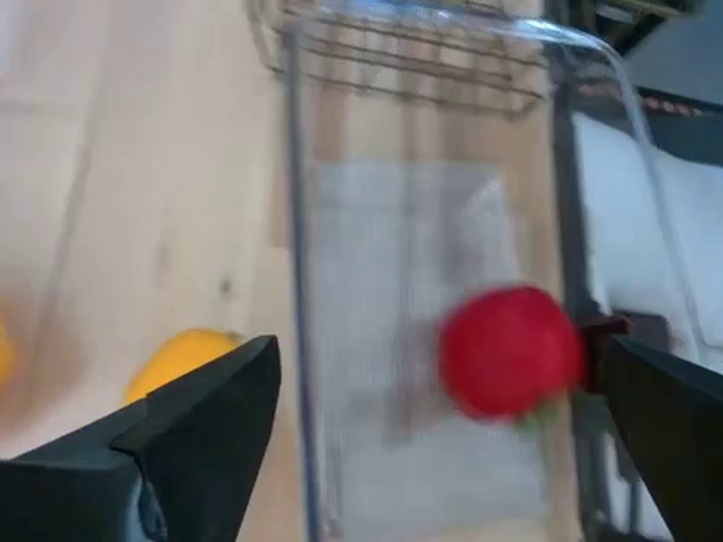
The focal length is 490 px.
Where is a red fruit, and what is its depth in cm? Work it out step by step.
Position in the image: (509, 344)
Edge pixels: (444, 386), (566, 318)
Size in the image = sqrt((566 - 444)**2 + (386 - 318)**2) = 140 px
Actual size ~ 7.2 cm
Distance from the camera = focal length * actual size / size in the image = 490 * 7.2 / 140 = 25.2 cm
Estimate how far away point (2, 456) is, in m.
0.202
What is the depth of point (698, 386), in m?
0.078
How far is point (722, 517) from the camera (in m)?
0.073
